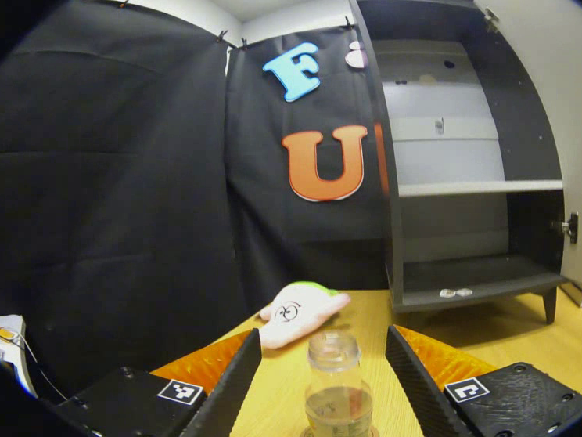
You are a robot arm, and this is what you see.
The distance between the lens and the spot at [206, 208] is 909 mm.
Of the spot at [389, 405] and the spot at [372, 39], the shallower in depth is the spot at [389, 405].
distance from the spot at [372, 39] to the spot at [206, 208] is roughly 900 mm
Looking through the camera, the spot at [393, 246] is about 359 mm away.
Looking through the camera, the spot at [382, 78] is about 596 mm away.
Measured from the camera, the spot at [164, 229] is 780 mm away.
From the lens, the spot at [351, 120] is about 842 mm away.
